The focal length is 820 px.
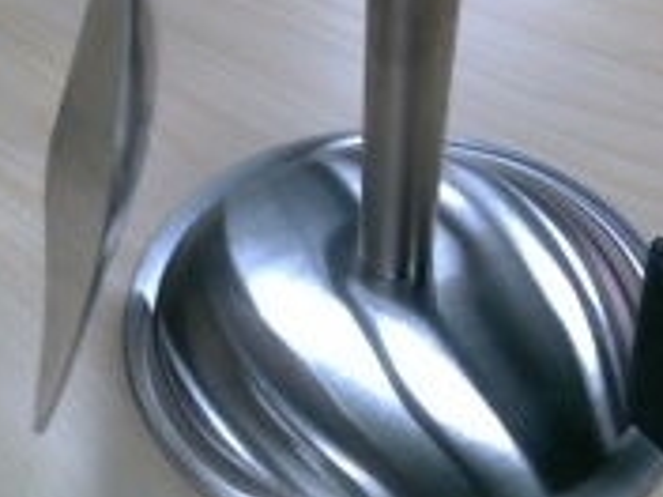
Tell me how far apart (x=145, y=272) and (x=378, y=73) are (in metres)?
0.10

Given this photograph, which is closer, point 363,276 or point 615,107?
point 363,276

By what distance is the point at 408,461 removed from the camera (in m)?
0.19

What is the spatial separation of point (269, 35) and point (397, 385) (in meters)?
0.18

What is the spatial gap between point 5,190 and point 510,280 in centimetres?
16.4

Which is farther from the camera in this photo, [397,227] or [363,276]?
[363,276]

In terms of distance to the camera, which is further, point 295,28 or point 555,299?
point 295,28

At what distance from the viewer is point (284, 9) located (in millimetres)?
344

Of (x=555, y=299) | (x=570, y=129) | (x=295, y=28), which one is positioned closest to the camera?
(x=555, y=299)

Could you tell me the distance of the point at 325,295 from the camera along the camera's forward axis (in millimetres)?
224

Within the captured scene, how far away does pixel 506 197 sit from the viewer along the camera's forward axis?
25.2 centimetres

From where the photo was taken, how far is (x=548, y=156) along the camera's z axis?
276 millimetres

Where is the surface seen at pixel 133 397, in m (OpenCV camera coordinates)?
(-0.052, 0.039, 0.209)

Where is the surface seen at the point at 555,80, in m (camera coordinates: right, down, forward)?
(0.078, -0.060, 0.304)

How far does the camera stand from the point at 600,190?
26.4 centimetres

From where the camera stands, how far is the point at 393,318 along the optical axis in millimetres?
219

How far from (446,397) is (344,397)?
2.4 cm

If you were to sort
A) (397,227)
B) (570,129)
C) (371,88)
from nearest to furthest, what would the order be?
(371,88) → (397,227) → (570,129)

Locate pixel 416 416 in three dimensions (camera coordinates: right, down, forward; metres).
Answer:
(0.019, 0.040, 0.201)

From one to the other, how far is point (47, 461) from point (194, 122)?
0.450 feet

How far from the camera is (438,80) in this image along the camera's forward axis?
0.17 m

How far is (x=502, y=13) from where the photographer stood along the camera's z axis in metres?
0.34

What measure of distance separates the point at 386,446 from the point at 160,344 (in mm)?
65
